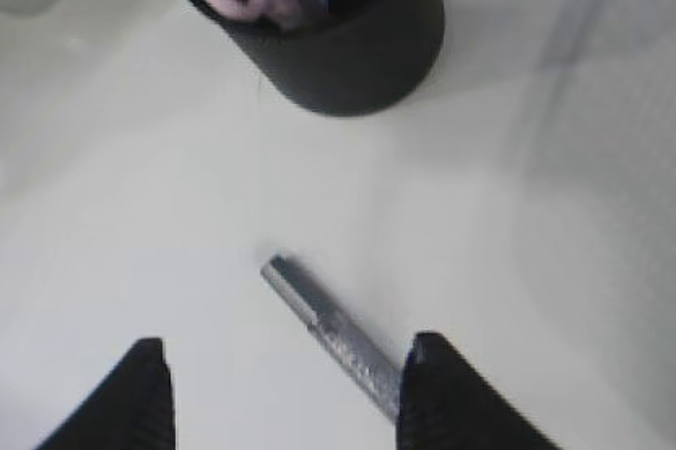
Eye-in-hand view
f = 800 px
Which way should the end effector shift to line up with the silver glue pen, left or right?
right
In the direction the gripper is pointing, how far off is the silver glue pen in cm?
14.7 cm
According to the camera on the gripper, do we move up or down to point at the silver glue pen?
down
